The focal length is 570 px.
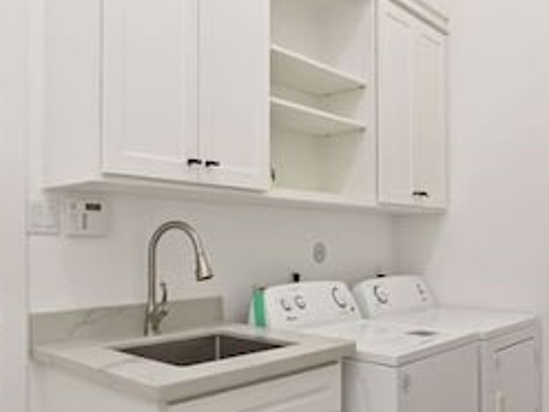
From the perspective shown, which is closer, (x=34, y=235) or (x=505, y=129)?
(x=34, y=235)

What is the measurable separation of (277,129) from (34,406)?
1.66 metres

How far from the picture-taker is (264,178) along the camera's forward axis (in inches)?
78.2

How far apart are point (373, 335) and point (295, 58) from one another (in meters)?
1.11

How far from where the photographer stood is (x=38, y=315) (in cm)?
162

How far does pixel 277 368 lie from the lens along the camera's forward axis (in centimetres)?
151

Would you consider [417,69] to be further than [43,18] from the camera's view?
Yes

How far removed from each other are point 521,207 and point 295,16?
1434mm

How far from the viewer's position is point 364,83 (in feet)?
8.79

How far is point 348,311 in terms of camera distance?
256 centimetres

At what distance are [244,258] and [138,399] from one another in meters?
1.13

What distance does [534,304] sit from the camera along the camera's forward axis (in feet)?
9.51

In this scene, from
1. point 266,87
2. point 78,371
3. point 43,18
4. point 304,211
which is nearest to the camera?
point 78,371

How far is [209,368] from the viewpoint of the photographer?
138 centimetres

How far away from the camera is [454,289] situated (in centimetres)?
314

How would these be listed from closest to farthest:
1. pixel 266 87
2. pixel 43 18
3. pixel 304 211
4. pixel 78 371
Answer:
pixel 78 371
pixel 43 18
pixel 266 87
pixel 304 211

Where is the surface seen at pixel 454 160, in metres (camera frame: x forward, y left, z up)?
(3.23, -0.92, 0.22)

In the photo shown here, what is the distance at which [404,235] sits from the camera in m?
3.36

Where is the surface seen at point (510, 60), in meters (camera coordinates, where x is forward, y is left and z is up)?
(3.08, -1.13, 0.69)

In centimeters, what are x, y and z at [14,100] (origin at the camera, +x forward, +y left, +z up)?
(162, 78, 31)

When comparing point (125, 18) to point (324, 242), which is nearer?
point (125, 18)

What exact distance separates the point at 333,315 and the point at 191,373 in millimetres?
1227

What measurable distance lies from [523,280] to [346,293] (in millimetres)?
942
